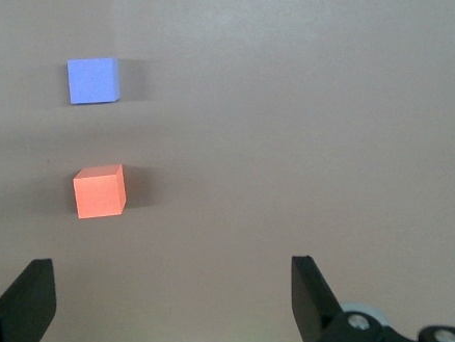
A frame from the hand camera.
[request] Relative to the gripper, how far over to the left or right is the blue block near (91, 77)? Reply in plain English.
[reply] That's 13.4 cm left.
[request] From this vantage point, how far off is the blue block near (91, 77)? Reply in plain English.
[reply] Depth: 55.4 cm.
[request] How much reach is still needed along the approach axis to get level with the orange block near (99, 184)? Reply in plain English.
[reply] Looks like 40.8 cm.
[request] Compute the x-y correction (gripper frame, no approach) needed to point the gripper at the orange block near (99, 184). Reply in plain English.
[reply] Move 13.0 cm left and 8.3 cm down.
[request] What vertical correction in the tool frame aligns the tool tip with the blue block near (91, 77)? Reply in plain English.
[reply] The blue block near (91, 77) is 7.0 cm up.
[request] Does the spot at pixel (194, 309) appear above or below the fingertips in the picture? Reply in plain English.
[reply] The spot at pixel (194, 309) appears below the fingertips in the picture.
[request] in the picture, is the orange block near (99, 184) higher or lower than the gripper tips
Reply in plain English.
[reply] In the picture, the orange block near (99, 184) appears higher than the gripper tips.
